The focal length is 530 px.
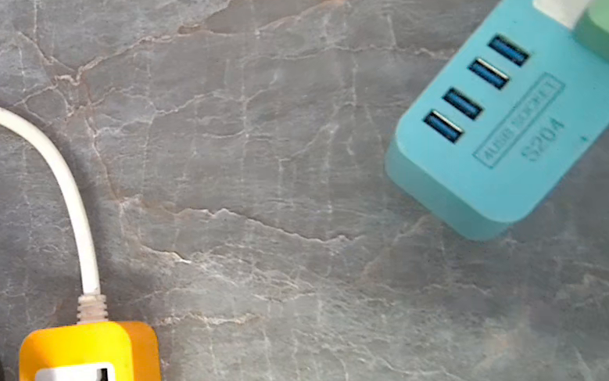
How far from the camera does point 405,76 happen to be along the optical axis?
236 mm

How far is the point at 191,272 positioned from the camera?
0.723 ft

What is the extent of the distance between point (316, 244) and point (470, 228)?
5.4cm

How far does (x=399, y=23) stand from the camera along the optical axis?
241 mm

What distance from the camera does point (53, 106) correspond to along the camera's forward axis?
24.2cm

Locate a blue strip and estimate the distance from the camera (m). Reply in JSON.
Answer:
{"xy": [521, 141], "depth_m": 0.196}

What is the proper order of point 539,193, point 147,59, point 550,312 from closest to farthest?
point 539,193
point 550,312
point 147,59

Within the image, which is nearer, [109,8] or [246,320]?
[246,320]

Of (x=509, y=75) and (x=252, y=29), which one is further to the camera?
(x=252, y=29)

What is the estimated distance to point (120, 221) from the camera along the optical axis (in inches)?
8.94

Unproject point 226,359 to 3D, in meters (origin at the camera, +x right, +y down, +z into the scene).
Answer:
(-0.033, 0.065, 0.211)

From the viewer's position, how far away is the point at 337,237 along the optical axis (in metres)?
0.222

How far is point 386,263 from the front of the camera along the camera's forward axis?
21.8cm

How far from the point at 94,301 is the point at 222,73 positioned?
0.110 m

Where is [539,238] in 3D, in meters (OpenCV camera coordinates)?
(0.080, 0.017, 0.219)

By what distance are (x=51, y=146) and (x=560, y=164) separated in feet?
0.645

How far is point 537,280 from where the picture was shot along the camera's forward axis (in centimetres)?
21.5

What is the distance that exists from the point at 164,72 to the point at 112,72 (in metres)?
0.027
